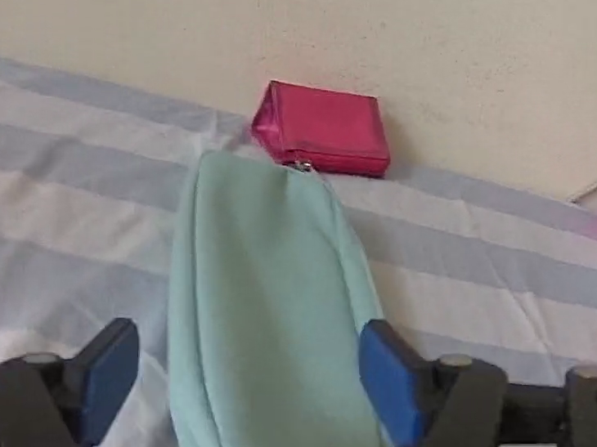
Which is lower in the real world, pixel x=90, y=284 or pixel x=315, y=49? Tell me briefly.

Pixel x=90, y=284 is lower.

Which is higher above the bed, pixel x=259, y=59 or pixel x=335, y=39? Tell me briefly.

Pixel x=335, y=39 is higher.

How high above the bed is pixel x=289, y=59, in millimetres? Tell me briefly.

It's 52 millimetres up.

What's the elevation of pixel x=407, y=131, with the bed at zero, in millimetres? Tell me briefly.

Its height is 17 millimetres.

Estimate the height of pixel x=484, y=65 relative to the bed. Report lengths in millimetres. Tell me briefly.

It's 97 millimetres up.

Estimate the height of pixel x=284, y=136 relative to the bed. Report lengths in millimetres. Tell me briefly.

Its height is 19 millimetres.

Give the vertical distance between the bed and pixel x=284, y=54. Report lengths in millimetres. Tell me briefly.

It's 55 millimetres up.

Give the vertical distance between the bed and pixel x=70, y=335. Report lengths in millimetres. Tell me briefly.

Its height is 0 millimetres.

